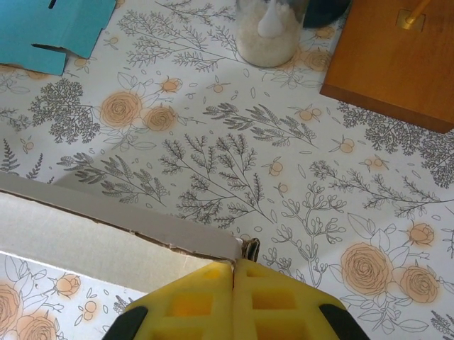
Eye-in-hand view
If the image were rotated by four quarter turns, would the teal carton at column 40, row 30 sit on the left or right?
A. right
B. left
B
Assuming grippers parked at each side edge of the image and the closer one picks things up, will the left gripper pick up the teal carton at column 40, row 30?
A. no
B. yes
B
